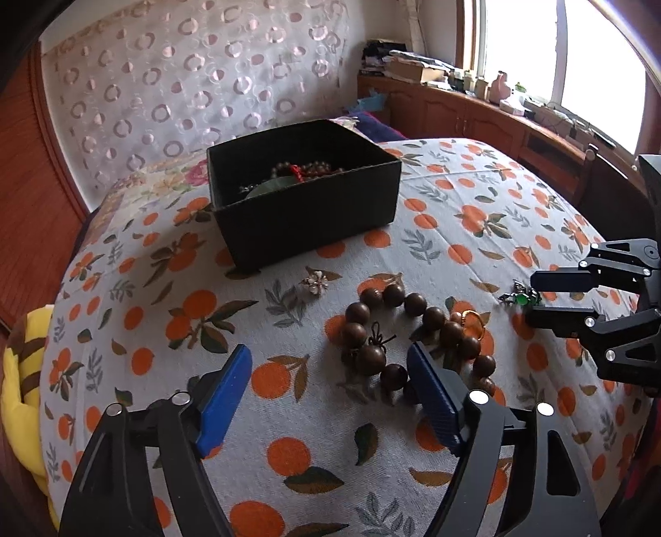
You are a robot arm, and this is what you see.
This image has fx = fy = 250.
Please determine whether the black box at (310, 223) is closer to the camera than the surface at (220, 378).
no
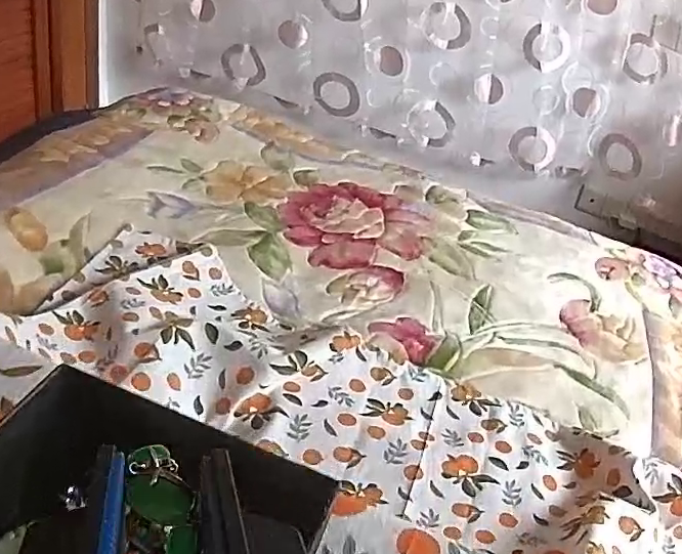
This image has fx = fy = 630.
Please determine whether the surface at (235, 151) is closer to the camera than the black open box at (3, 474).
no
